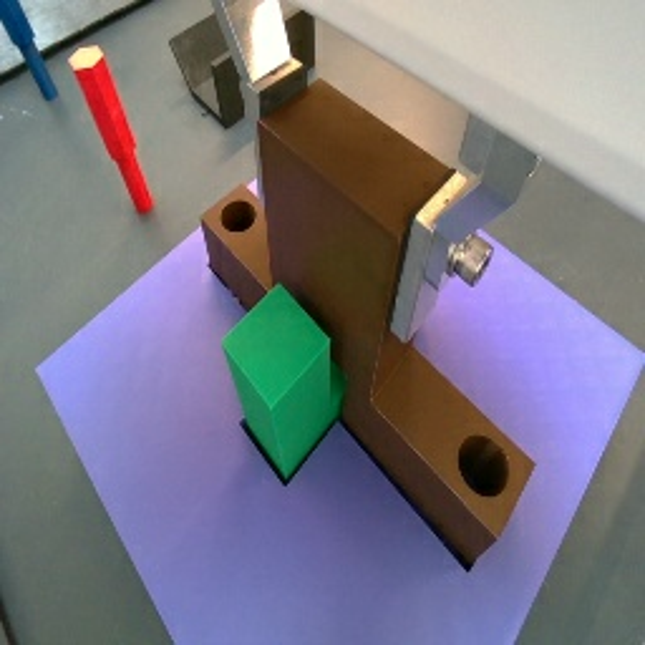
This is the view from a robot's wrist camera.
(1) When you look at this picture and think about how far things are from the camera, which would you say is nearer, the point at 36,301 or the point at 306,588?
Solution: the point at 306,588
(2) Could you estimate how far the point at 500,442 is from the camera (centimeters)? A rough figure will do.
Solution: 16 cm
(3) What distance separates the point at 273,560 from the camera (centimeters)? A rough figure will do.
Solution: 17 cm
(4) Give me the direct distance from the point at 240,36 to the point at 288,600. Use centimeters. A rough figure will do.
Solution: 16 cm
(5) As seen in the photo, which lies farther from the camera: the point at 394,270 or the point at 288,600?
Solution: the point at 288,600
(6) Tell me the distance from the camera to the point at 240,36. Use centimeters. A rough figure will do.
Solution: 13 cm
